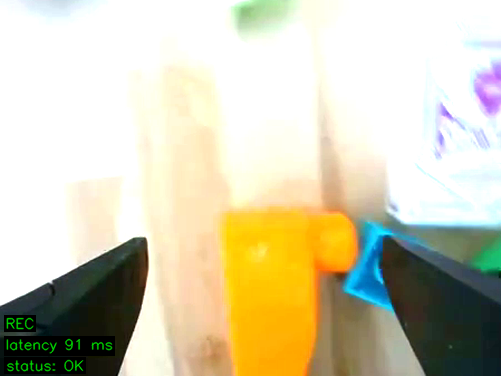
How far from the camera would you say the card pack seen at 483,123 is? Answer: 15.4 centimeters
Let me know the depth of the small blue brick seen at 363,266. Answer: 16.0 centimeters
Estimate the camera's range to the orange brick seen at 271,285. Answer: 15.0 centimeters
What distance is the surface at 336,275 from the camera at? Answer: 18.5 centimeters
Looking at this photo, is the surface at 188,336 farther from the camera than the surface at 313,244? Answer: Yes
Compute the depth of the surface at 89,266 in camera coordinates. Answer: 8.2 centimeters
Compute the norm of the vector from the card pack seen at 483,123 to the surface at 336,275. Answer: 9.4 centimeters
